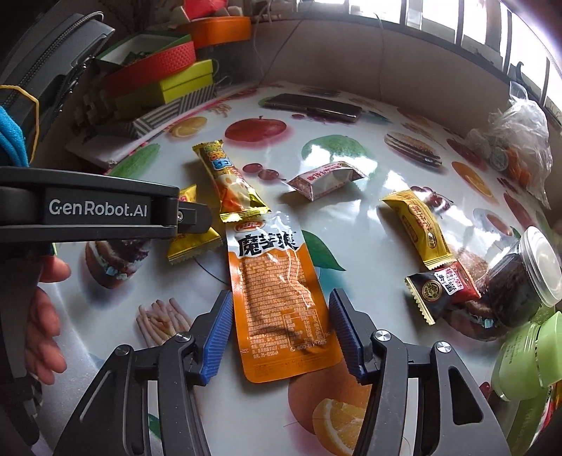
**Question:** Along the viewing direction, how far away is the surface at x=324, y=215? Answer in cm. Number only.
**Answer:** 16.6

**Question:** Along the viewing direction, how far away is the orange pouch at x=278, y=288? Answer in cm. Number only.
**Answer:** 12.3

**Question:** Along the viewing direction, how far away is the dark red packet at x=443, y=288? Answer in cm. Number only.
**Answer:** 10.6

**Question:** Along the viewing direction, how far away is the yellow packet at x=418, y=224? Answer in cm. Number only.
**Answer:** 13.7

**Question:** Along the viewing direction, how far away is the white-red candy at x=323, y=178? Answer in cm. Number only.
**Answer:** 16.9

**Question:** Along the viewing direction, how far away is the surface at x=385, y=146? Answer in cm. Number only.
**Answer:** 24.0

